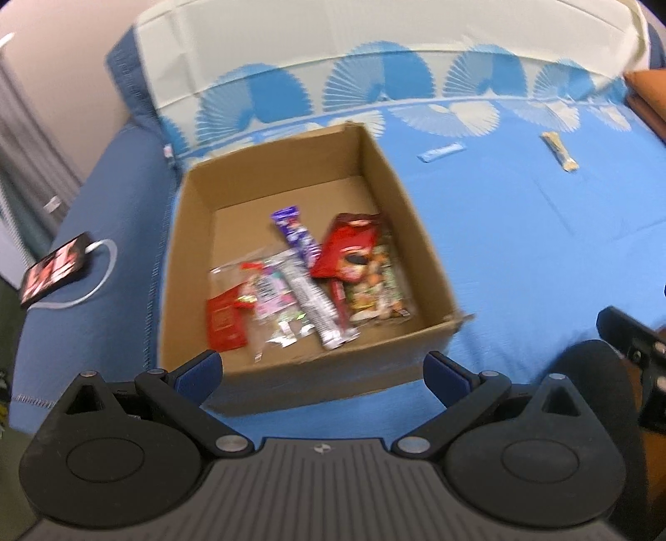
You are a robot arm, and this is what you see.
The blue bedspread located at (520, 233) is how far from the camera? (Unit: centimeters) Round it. That's 41 centimeters.
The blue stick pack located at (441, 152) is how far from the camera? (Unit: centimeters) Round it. That's 54 centimeters.
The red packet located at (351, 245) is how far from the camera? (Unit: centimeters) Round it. That's 38 centimeters.
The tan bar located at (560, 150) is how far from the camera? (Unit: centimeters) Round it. That's 48 centimeters.
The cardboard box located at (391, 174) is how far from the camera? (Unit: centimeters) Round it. That's 36 centimeters.
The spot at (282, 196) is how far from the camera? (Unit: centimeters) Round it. That's 50 centimeters.
